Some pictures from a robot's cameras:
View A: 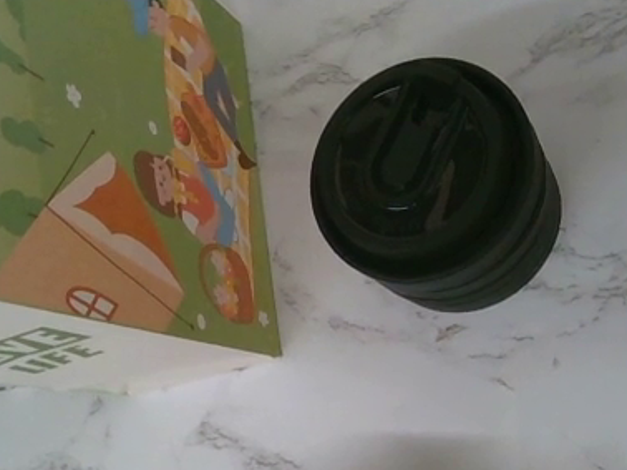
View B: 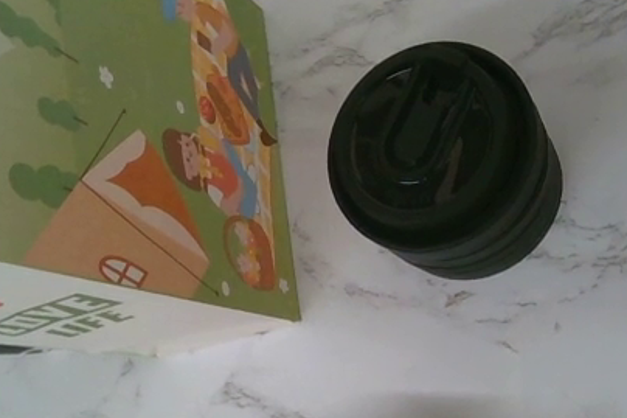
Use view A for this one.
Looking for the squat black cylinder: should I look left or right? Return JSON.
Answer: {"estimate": "right"}
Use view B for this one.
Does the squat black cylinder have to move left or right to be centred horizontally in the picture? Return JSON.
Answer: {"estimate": "left"}
